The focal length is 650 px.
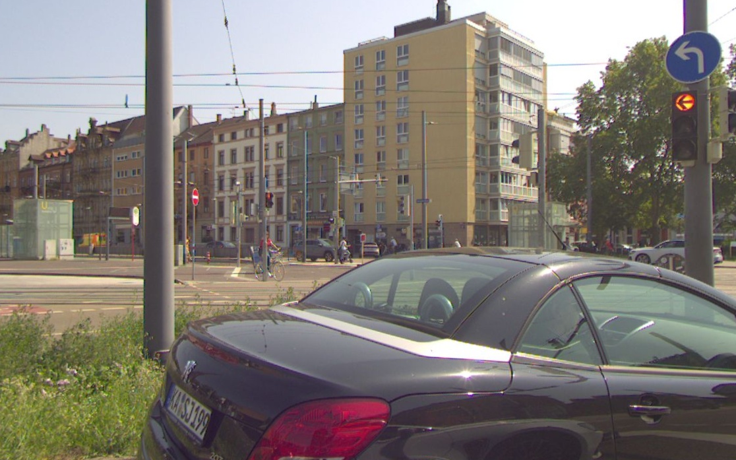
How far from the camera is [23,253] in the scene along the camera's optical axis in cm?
4381

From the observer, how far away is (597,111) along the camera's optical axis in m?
71.0

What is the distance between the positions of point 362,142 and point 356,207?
7004mm

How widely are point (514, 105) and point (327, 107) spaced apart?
69.0 ft

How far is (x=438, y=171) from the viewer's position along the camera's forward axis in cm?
6805

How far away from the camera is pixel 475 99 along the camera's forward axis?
227ft

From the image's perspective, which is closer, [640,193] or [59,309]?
[59,309]

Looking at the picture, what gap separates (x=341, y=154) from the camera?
248 feet

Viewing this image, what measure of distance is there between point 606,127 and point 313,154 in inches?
1257

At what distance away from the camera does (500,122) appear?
70440mm

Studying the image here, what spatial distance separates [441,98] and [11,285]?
55.0m

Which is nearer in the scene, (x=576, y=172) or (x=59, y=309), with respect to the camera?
(x=59, y=309)

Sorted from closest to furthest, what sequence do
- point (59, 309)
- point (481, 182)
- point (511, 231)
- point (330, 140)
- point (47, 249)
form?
point (59, 309), point (47, 249), point (511, 231), point (481, 182), point (330, 140)

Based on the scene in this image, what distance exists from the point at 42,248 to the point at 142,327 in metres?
42.8

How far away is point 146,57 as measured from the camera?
5.77 meters

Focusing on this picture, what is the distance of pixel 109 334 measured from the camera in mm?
7106

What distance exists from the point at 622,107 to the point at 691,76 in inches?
2413

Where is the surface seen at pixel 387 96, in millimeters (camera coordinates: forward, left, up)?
(71810, -2018, 14116)

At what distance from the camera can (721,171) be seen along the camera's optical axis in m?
75.4

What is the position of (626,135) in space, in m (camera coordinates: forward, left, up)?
(65.41, -24.38, 8.69)

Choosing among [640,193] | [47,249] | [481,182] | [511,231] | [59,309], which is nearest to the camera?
[59,309]

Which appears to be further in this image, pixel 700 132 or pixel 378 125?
pixel 378 125

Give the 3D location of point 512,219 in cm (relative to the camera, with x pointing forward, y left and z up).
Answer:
(5122, -1086, 79)
